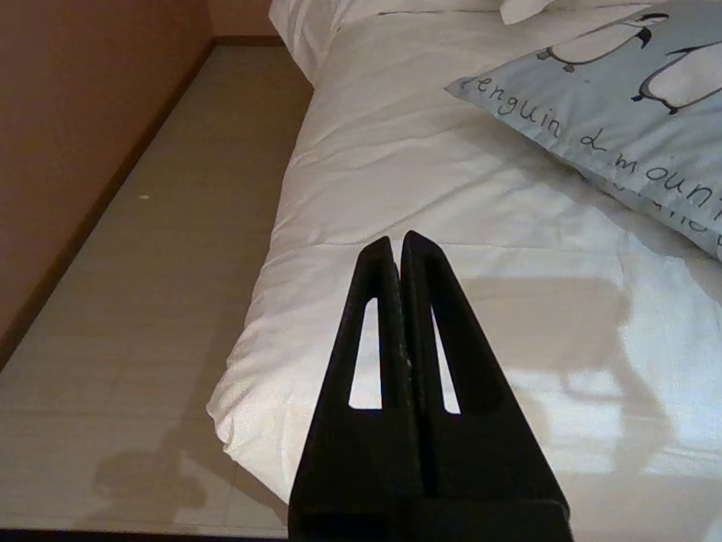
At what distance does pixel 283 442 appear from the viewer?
1.540 feet

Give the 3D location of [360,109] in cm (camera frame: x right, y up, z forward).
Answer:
(-0.1, 22.8, 72.8)

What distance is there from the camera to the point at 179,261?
4.459ft

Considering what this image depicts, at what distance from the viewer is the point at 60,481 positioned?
95.8 cm

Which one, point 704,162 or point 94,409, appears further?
point 94,409

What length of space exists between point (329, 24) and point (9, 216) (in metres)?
0.827

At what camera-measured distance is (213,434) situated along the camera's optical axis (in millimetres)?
1022

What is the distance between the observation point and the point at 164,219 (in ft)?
4.844

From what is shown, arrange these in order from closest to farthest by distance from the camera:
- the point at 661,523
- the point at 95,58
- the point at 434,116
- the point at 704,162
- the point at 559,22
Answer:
1. the point at 661,523
2. the point at 704,162
3. the point at 434,116
4. the point at 559,22
5. the point at 95,58

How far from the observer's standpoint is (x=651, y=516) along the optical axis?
0.391 m

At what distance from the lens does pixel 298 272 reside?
0.505 metres

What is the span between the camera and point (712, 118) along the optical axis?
0.452 m

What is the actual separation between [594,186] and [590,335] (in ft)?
0.710

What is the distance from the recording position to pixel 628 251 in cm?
50.3

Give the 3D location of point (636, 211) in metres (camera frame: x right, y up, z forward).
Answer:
(0.292, 0.062, 0.546)

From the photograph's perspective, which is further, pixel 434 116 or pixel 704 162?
pixel 434 116

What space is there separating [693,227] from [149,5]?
6.091ft

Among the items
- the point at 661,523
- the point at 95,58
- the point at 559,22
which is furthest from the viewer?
the point at 95,58

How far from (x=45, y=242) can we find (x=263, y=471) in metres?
1.053

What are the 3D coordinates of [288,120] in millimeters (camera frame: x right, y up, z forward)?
(-263, 541, 1849)

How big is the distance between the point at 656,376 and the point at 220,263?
112.5 centimetres

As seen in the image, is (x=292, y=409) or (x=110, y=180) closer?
(x=292, y=409)

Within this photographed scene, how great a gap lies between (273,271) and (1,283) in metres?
0.929
